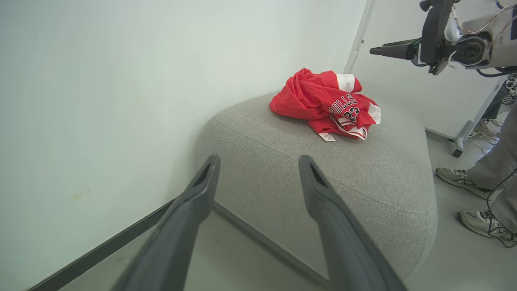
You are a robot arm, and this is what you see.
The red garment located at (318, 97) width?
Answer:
Just about 13.8cm.
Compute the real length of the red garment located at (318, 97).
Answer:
around 22.8cm
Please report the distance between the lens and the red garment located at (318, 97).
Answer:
Roughly 41.0cm.
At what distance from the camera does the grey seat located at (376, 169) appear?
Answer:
Roughly 38.1cm from the viewpoint.
